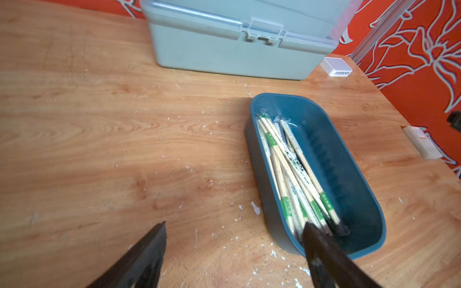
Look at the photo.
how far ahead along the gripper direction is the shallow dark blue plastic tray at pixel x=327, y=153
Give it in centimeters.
19.9cm along the approach axis.
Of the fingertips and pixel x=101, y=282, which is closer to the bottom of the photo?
Pixel x=101, y=282 is nearer the bottom of the photo than the fingertips.
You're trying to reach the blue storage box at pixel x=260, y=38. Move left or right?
Right, no doubt.
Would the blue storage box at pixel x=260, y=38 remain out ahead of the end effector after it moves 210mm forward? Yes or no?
Yes.
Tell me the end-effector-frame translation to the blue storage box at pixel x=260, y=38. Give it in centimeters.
In the tool frame, the offset from the fingertips to the blue storage box at pixel x=260, y=38 is 5.3cm to the right, 11.1cm up and 29.9cm forward.
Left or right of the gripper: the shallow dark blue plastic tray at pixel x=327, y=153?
The shallow dark blue plastic tray at pixel x=327, y=153? right.
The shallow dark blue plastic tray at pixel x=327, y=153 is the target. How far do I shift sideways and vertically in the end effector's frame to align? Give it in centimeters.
The in-plane displacement from the gripper axis to the shallow dark blue plastic tray at pixel x=327, y=153 amounts to 17.9cm to the right and 7.1cm down.
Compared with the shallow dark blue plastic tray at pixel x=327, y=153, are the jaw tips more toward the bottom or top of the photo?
The jaw tips are closer to the bottom edge than the shallow dark blue plastic tray at pixel x=327, y=153.
